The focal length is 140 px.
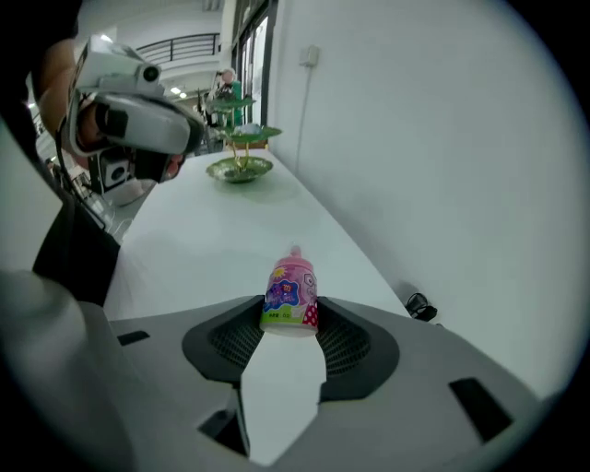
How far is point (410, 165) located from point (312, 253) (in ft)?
1.068

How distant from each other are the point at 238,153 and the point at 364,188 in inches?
29.57

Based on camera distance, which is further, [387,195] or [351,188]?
[351,188]

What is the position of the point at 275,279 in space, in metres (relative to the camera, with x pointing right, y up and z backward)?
(-0.013, -0.038, -0.105)

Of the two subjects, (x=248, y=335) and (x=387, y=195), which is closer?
(x=248, y=335)

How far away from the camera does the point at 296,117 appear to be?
0.570 metres

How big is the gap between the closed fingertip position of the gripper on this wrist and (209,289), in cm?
18.1

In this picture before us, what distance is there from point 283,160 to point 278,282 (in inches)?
32.98

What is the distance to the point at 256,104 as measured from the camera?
161.0 centimetres

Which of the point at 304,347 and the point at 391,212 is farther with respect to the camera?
the point at 391,212

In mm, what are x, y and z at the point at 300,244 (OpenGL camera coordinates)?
(19, -29, -306)

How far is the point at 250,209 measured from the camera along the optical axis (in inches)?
14.97

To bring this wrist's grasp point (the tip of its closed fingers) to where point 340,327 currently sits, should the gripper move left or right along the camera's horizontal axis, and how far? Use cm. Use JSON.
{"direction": "right", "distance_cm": 3.8}

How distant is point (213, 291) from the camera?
21.2 cm

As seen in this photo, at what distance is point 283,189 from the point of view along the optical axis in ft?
1.547

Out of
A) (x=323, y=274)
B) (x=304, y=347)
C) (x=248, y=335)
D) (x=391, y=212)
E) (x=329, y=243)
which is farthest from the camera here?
(x=391, y=212)

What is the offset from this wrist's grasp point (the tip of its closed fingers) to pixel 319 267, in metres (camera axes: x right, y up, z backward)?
(0.062, -0.019, -0.160)

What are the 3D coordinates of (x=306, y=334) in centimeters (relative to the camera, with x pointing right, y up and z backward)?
(1.2, -8.1, -9.4)

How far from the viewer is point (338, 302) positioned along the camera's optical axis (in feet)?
0.299

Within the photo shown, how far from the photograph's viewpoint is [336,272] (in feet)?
0.858

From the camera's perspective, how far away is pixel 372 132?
311mm

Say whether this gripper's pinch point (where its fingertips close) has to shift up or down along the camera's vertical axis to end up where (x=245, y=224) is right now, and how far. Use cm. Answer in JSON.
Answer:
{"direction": "up", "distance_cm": 7.1}

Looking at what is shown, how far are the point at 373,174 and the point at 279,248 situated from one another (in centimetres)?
34.6

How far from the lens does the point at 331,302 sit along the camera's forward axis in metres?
0.093

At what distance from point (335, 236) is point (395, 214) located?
0.196 meters

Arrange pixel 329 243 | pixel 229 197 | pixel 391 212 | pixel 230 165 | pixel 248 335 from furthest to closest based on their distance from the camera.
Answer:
pixel 230 165 → pixel 229 197 → pixel 391 212 → pixel 329 243 → pixel 248 335

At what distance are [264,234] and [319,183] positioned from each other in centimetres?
39.4
